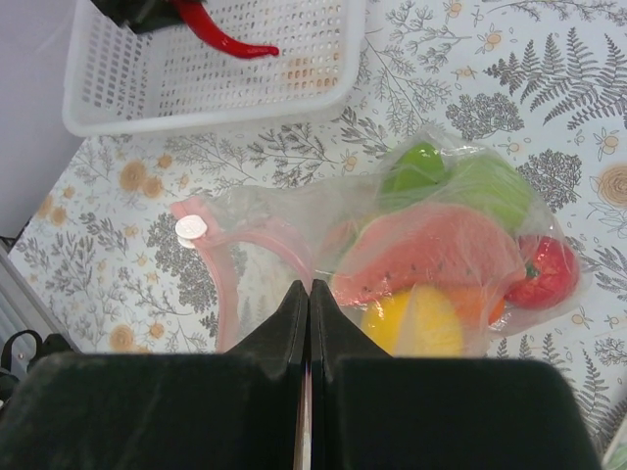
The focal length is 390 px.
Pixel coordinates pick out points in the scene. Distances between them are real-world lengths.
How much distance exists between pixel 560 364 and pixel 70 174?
66.0cm

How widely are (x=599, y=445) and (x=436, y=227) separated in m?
0.235

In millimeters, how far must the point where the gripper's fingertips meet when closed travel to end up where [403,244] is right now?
156

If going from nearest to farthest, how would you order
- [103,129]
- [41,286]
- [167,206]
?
[103,129] < [167,206] < [41,286]

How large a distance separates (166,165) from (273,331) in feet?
1.559

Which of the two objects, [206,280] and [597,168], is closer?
[597,168]

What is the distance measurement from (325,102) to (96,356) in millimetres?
327

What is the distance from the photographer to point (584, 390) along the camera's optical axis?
330 millimetres

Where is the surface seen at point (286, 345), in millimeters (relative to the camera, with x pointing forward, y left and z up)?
(84, 6, -23)

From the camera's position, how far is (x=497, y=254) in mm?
296

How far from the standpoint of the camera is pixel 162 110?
1.715 feet

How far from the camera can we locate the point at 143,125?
399 millimetres

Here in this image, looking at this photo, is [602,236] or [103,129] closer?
[602,236]

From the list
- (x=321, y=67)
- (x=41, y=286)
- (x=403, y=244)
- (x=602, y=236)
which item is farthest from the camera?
(x=41, y=286)

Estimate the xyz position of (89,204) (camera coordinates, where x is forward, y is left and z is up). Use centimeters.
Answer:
(54.7, 32.1, 5.0)

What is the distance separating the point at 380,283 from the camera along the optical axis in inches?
11.21

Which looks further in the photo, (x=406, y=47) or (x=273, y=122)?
(x=273, y=122)

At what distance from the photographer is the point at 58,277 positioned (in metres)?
0.544

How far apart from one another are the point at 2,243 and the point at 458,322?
0.687 m

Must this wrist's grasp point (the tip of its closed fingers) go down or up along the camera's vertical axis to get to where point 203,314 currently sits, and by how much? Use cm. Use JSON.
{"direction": "down", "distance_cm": 7.1}

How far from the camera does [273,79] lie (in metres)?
0.475

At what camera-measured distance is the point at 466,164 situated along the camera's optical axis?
1.219 ft

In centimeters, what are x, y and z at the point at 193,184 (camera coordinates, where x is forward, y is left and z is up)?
(49.3, 15.4, 7.0)

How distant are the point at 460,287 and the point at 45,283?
0.564m

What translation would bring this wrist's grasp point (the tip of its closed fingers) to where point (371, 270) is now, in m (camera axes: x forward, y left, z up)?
(0.136, -0.044, -0.004)

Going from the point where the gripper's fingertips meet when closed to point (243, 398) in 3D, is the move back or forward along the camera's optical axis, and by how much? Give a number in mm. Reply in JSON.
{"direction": "back", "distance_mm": 114}

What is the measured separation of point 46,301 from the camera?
21.43 inches
